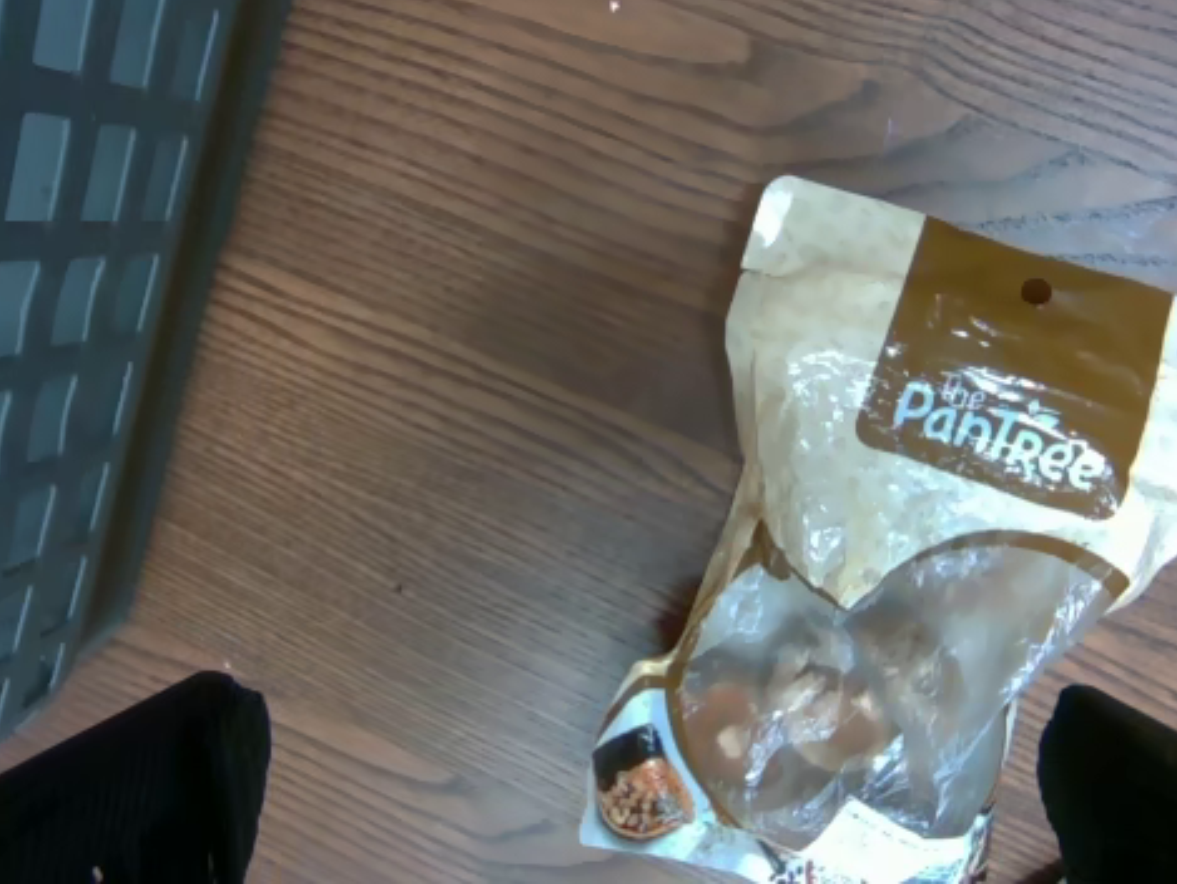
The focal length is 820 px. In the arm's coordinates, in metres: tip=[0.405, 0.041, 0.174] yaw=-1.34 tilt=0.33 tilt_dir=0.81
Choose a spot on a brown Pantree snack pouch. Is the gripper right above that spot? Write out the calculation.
Brown Pantree snack pouch: at (1012, 418)
Going straight down, the gripper lands at: (740, 456)
Offset right in the image ≈ 0.072 m
Offset up in the image ≈ 0.018 m
Image right, in the arm's axes = (cos(yaw), sin(yaw)) = (cos(-1.34), sin(-1.34)) = (0.229, -0.973)
Image up, in the arm's axes = (-sin(yaw), cos(yaw)) = (0.973, 0.229)
Move = offset right * image right + offset up * image up = 0.072 * (0.229, -0.973) + 0.018 * (0.973, 0.229) = (0.034, -0.066) m
New position = tip + move = (0.405, 0.041) + (0.034, -0.066) = (0.439, -0.025) m
Length of the move = sqrt(0.034^2 + (-0.066)^2) = 0.074 m
Lined up (within 0.02 m)? 0.074 >= 0.02, so no
